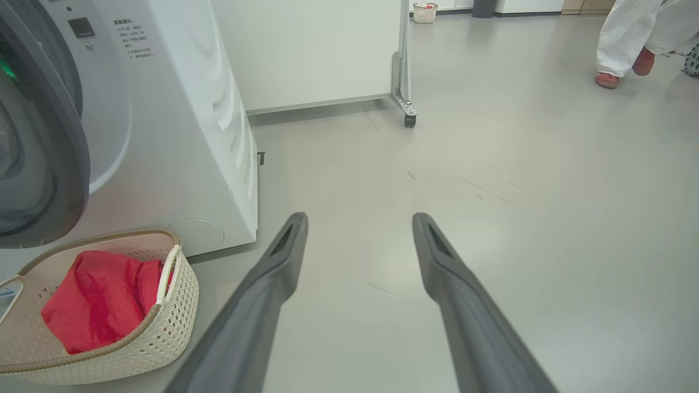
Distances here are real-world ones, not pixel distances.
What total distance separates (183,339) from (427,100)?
1.273 m

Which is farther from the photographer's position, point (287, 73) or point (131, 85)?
point (287, 73)

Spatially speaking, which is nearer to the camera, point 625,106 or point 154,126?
point 154,126

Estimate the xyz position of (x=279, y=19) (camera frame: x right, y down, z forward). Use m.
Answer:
(-0.230, -0.666, 0.887)

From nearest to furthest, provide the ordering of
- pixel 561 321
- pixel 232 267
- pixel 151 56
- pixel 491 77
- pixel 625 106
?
pixel 151 56 → pixel 561 321 → pixel 232 267 → pixel 625 106 → pixel 491 77

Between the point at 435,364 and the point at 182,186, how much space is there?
55.3cm

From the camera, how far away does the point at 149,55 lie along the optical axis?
13.65 inches

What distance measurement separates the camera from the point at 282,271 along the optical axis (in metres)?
0.079

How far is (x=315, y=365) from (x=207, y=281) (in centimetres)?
31.2

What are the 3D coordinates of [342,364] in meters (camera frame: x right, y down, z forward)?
(-0.009, 0.262, 0.465)

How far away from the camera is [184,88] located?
38.5 centimetres

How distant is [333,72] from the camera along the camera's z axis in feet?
3.399

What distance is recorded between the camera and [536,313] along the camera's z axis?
51.3 centimetres

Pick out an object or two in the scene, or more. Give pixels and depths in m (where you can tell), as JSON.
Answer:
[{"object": "door", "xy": [48, 164]}, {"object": "washing machine", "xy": [180, 108], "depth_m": 0.399}, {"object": "clothes", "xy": [98, 301], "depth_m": 0.417}, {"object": "basket", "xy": [174, 316], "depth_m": 0.432}, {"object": "white wheeled partition", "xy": [328, 49], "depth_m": 0.978}]

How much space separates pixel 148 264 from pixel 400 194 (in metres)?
0.625

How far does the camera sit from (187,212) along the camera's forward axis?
0.526 m

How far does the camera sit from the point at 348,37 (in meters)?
0.964

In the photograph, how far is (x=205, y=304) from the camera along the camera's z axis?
0.558 m
